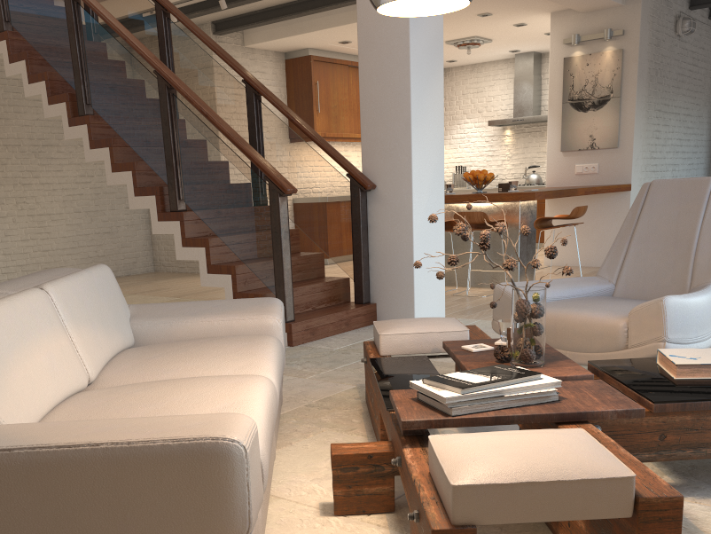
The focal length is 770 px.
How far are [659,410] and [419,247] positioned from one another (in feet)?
11.6

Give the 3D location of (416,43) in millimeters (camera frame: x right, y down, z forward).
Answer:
(413, -1517, 5729)

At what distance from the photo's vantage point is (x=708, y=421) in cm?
246

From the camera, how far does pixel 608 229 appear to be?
9.18m

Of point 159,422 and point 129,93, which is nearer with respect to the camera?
point 159,422

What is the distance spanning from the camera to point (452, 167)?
1343 centimetres

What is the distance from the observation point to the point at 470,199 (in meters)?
7.40

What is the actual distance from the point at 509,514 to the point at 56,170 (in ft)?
30.9

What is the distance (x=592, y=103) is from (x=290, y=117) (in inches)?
171

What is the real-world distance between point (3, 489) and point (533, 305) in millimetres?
1802

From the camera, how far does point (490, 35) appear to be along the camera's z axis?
1061 cm

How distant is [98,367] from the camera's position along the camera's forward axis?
9.44ft

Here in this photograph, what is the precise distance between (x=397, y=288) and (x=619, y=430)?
353 cm

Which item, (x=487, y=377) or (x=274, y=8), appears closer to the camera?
(x=487, y=377)

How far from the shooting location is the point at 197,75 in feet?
22.6

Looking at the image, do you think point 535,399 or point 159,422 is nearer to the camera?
point 159,422

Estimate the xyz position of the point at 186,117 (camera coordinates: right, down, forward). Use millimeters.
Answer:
(-1202, -1041, 5713)

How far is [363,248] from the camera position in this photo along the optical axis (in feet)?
19.6

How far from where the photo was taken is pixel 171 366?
2880mm

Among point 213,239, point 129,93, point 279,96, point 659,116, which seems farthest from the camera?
point 279,96

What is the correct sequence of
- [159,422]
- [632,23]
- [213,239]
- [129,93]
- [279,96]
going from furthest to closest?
1. [279,96]
2. [632,23]
3. [129,93]
4. [213,239]
5. [159,422]

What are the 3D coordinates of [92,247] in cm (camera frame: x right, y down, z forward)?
(-349, -25, 1034)

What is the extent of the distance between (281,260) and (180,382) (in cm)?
276
